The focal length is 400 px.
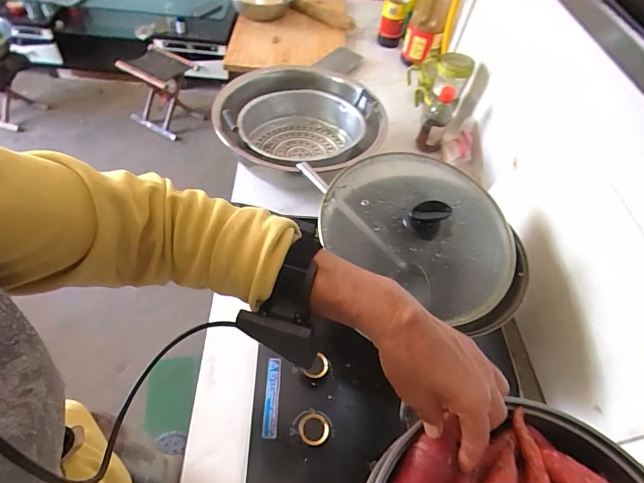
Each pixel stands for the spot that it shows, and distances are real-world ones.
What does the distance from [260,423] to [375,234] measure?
1.084ft

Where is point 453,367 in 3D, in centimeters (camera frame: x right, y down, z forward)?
(9.3, 8.9, 29.1)

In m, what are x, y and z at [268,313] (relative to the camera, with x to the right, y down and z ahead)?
(-0.045, 0.059, 0.329)

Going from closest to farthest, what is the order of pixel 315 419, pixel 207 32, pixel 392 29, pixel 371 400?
pixel 315 419
pixel 371 400
pixel 392 29
pixel 207 32

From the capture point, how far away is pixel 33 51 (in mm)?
2229

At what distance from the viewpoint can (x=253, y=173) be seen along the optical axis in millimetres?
891

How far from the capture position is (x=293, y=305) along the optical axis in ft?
1.06

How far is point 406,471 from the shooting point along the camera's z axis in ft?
1.09

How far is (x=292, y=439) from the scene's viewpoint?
23.14 inches

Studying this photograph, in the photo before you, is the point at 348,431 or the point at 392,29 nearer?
the point at 348,431

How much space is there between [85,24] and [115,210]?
8.638ft

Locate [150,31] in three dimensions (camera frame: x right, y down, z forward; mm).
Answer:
(-955, -1172, 2190)

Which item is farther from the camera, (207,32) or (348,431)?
(207,32)

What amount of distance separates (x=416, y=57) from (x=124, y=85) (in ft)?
5.57

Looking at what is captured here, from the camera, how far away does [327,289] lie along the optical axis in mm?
305

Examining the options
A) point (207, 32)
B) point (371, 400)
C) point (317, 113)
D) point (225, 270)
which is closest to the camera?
point (225, 270)

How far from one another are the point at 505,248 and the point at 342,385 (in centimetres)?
33.3

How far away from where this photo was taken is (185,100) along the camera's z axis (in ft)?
7.06

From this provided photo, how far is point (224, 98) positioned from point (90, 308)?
1.12 metres

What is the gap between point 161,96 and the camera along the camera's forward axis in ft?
7.10

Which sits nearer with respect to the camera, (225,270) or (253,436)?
(225,270)

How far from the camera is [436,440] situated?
341mm

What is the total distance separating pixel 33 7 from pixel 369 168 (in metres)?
2.46
